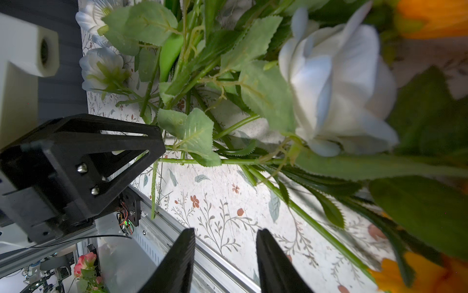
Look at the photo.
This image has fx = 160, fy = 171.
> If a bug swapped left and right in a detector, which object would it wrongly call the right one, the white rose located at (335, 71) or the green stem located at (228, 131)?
the green stem
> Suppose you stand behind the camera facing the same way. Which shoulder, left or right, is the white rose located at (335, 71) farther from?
left
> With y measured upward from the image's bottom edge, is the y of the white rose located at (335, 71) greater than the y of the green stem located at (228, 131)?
yes
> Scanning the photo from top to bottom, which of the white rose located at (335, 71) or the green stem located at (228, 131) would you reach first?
the white rose
